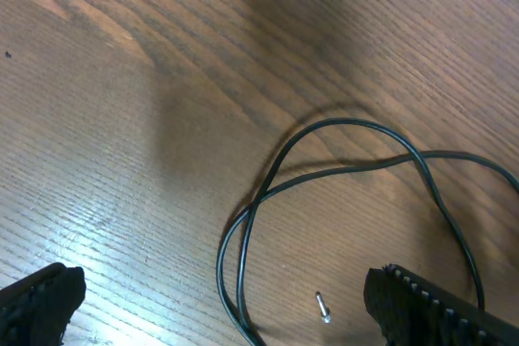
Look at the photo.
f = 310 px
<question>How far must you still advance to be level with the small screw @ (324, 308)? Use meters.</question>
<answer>The small screw @ (324, 308): 0.099 meters.</answer>
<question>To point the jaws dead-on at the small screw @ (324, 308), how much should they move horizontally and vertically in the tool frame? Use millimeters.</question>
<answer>In the gripper's own frame, pointing the fingers straight at the small screw @ (324, 308) calls for a shift of 77 millimeters right and 127 millimeters down.</answer>
